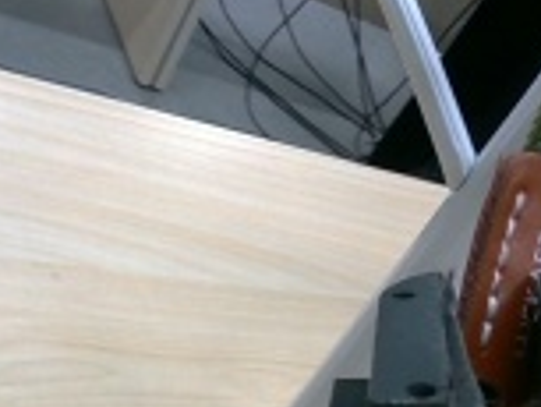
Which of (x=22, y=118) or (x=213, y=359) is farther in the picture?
(x=22, y=118)

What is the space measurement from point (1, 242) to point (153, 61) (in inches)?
55.68

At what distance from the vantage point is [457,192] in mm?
162

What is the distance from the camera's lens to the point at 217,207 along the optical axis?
34.7 cm

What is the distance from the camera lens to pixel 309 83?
1971 mm

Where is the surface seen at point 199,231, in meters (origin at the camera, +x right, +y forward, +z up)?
(-0.027, 0.329, -0.012)

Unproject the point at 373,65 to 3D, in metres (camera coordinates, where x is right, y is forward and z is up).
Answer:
(0.224, 1.670, 0.294)

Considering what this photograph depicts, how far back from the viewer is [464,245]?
16.1cm

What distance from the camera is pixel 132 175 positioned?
1.100ft

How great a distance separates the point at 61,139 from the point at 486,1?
1078 millimetres

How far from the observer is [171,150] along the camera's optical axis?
0.363 metres

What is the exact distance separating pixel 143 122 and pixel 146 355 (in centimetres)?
13.7

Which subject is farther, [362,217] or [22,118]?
[362,217]

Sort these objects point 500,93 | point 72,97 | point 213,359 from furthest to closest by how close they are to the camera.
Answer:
point 500,93, point 72,97, point 213,359

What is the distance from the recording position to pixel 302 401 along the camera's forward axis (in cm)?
19.7

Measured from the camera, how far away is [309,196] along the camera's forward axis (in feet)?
1.287

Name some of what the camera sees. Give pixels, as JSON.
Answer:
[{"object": "keychain", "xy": [528, 274]}]

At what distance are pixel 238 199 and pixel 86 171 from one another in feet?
0.225
